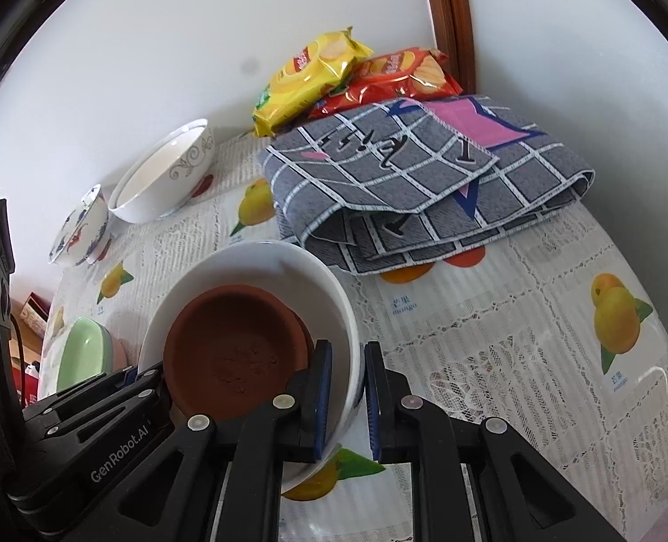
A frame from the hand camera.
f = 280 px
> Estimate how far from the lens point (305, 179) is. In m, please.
0.176m.
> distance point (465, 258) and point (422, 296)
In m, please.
0.044m.
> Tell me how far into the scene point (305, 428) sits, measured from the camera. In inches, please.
2.7in.
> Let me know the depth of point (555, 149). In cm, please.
15.7cm.
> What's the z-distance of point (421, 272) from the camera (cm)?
18.6cm.
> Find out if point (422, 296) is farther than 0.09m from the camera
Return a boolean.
True
